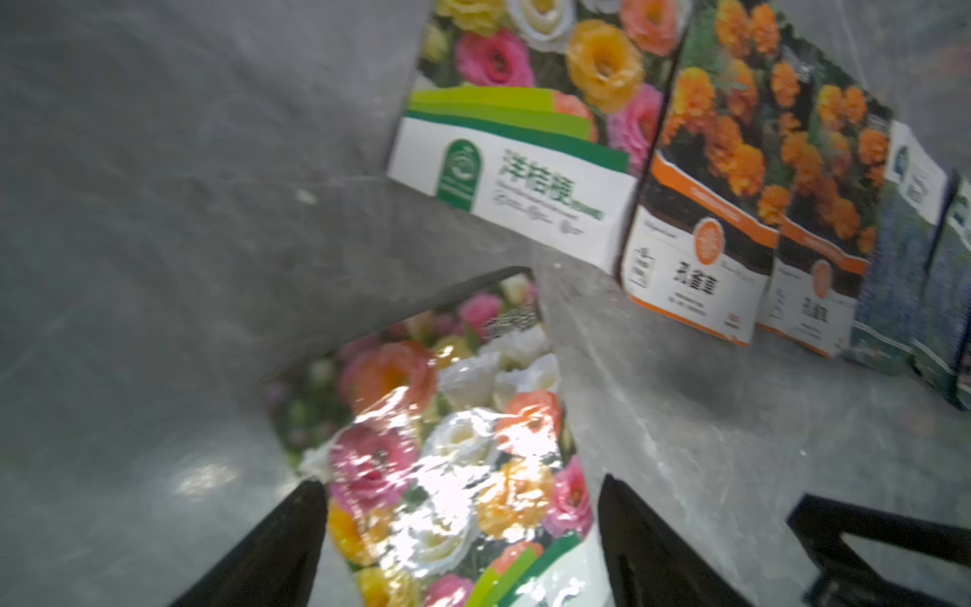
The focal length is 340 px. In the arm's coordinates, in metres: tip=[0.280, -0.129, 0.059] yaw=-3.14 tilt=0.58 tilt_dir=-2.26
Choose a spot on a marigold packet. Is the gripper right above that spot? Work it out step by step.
Marigold packet: pixel (423, 418)
Where the gripper would land: (425, 432)
Gap right in the image ≈ -0.001 m
Gap up in the image ≈ 0.006 m
Image right, in the arm's axes = (cos(yaw), sin(yaw)) = (cos(-3.14), sin(-3.14)) = (-1.000, -0.002)
Image up, in the arm's axes = (-sin(yaw), cos(yaw)) = (0.002, -1.000)
Move = gap right · image right + gap up · image up = -0.001 · (-1.000, -0.002) + 0.006 · (0.002, -1.000) = (0.001, -0.006) m
Target = tip + move = (0.280, -0.129) + (0.001, -0.006) = (0.281, -0.135) m
Distance to move = √(0.001² + (-0.006)²) = 0.006 m
Lined up (within 0.02 m)? 0.006 < 0.02, so yes
